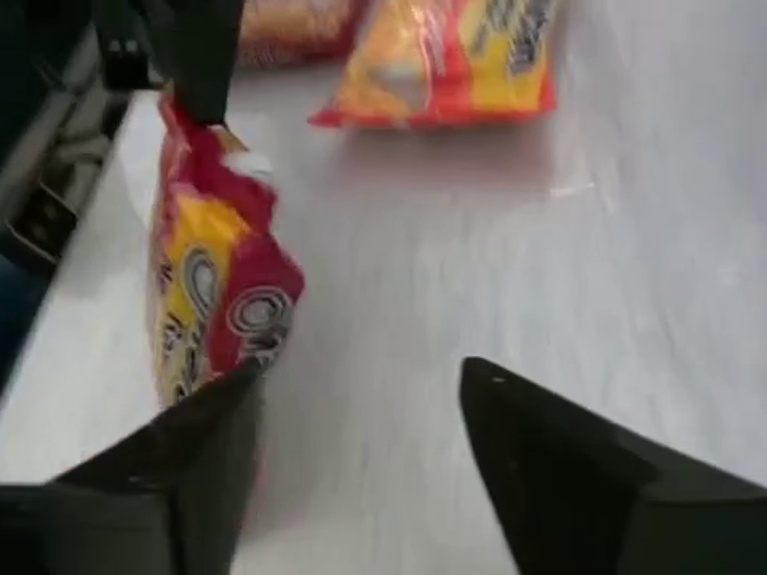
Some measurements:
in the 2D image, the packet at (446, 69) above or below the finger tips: above
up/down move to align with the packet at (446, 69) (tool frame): 7 centimetres up
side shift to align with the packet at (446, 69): 6 centimetres to the right
